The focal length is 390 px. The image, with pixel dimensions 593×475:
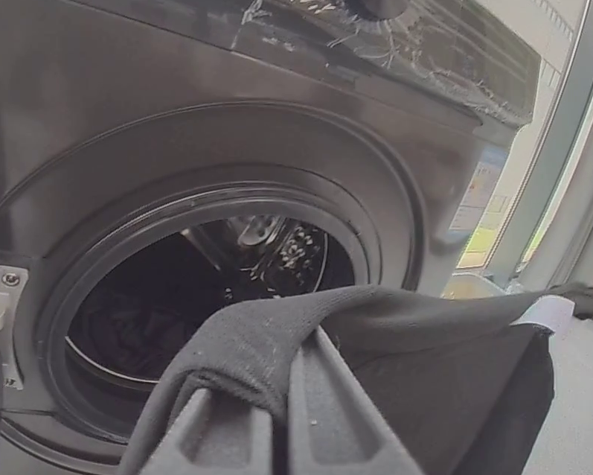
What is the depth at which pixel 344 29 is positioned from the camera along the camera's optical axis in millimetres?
232

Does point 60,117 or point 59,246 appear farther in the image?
point 59,246

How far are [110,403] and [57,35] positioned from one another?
0.368 meters

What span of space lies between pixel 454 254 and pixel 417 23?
11.92 inches

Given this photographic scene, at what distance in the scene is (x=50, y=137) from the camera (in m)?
0.193

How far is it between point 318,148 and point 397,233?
6.02 inches

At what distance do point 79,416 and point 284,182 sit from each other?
0.294 meters

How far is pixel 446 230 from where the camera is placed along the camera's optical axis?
1.439 feet

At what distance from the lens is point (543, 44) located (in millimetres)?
1425

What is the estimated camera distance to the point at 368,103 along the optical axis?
0.284 m

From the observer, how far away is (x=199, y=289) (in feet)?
2.020

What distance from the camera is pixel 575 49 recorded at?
5.199 feet

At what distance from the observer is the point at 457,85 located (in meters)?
0.314

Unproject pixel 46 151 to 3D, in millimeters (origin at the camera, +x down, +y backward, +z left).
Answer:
(-42, -196, 146)

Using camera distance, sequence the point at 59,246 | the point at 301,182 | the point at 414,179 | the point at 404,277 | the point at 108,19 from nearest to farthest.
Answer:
the point at 108,19 < the point at 59,246 < the point at 301,182 < the point at 414,179 < the point at 404,277

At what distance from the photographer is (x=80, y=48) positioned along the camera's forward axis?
0.565 feet

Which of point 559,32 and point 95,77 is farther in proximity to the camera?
point 559,32

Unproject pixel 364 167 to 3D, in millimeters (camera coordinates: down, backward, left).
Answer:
(-58, -326, -59)

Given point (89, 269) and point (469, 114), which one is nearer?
point (89, 269)

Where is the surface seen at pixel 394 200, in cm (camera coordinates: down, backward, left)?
(-3.3, -36.9, -9.4)

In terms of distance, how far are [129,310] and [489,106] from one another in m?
0.501

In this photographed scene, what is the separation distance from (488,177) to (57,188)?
43.4cm

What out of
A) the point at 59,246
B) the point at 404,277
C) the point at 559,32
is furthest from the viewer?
the point at 559,32
